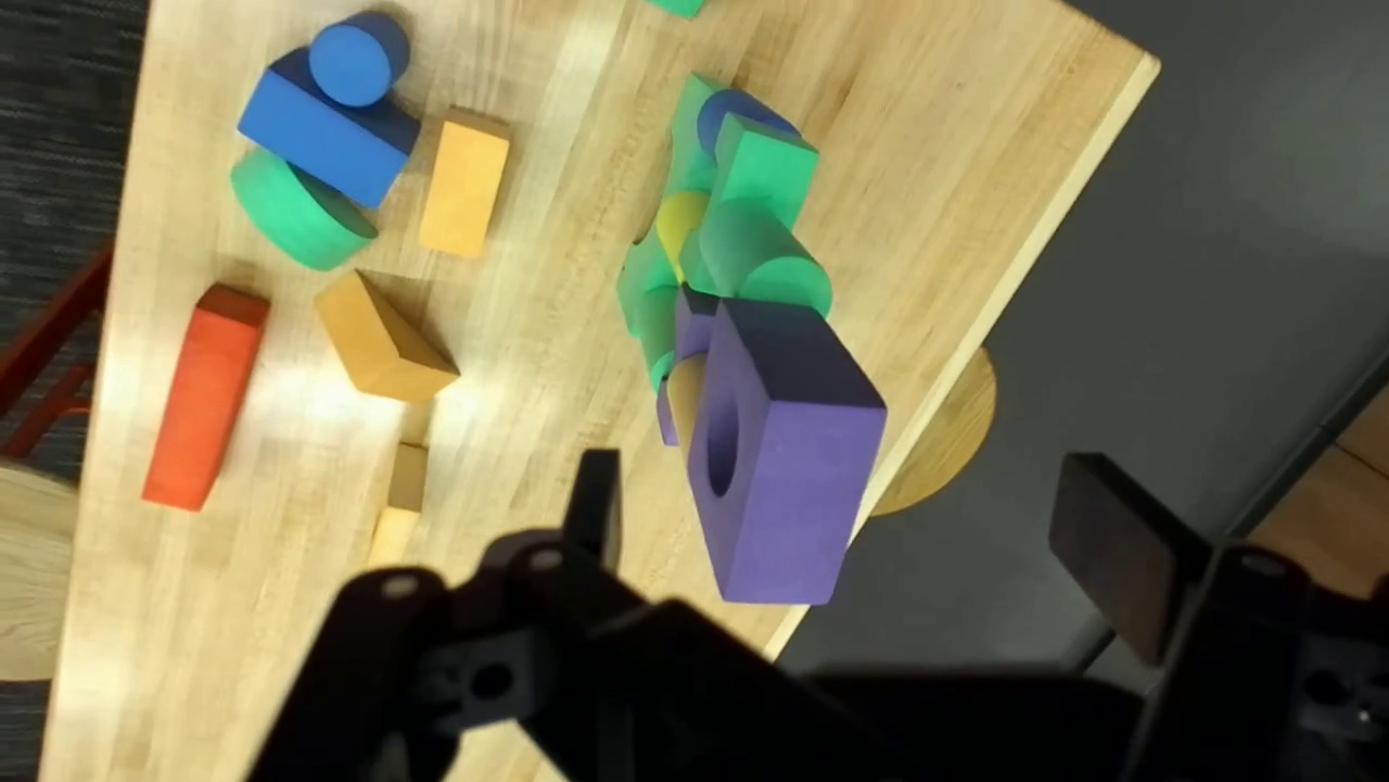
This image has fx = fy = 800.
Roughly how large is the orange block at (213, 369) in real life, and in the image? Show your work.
True size ≈ 15.3 cm
Edges: (172, 506), (237, 291)
Size in the image = √((237 - 172)² + (506 - 291)²) = 225 px
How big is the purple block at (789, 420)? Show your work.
True size ≈ 10.2 cm
Edges: (757, 602), (810, 309)
Size in the image = √((810 - 757)² + (602 - 309)²) = 298 px
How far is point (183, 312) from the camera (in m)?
0.511
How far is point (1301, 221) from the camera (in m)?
1.958
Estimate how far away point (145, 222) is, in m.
0.482
